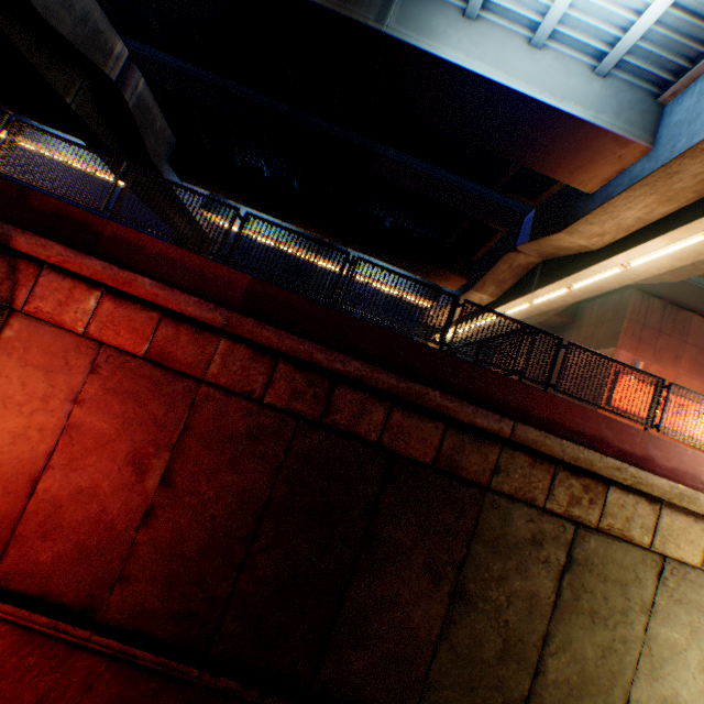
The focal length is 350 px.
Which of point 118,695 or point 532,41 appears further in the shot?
point 532,41

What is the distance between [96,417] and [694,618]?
12581 mm

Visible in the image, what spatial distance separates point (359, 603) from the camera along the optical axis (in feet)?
22.0

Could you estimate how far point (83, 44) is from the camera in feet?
40.6

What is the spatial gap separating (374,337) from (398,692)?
6763 millimetres

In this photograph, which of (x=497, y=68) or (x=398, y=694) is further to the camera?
(x=497, y=68)

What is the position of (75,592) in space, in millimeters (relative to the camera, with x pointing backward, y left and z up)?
(-6320, 4967, -4316)

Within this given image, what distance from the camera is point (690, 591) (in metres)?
7.25

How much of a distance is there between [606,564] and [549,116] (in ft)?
34.1

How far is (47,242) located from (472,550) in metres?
10.1

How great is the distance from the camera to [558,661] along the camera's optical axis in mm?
6902

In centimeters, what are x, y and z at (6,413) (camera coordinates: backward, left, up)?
(-651, 640, -113)

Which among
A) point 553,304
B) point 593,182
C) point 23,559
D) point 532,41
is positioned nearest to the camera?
point 23,559

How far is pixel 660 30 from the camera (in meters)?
7.68

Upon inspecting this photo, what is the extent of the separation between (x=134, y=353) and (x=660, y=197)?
12816 mm

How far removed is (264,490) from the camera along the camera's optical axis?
676 cm

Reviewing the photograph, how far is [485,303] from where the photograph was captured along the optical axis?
19.6 metres

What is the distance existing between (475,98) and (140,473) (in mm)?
11681

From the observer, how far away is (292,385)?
6.93 m

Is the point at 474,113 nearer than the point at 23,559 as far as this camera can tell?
No

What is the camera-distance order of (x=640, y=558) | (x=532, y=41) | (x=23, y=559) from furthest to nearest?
(x=532, y=41)
(x=640, y=558)
(x=23, y=559)

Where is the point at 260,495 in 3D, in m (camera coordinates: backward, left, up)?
(-6.74, 1.76, -2.75)

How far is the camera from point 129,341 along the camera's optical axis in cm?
676
